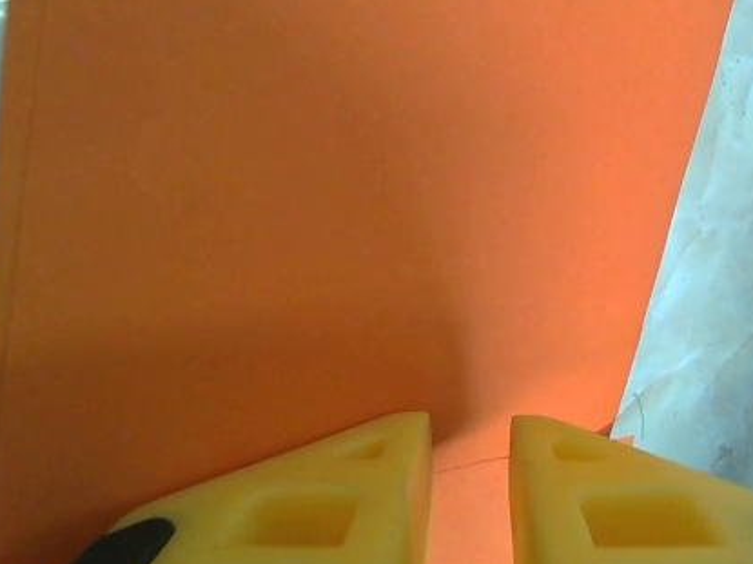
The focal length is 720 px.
Camera-to-paper at (369, 109) range? Roughly is fine.

About 0.07 m.

Looking at this frame, should the TCP go left to align with the paper at (369, 109)?

yes

need the TCP aimed at the paper at (369, 109), camera frame up or down?

Looks like up.

